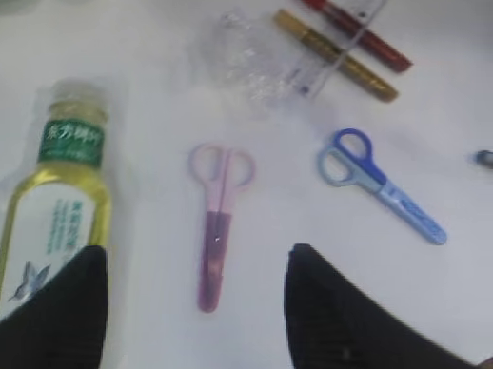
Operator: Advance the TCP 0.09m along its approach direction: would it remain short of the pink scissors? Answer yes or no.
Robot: Yes.
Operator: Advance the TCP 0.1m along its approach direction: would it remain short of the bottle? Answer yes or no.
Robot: Yes.
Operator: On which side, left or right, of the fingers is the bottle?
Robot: Left.
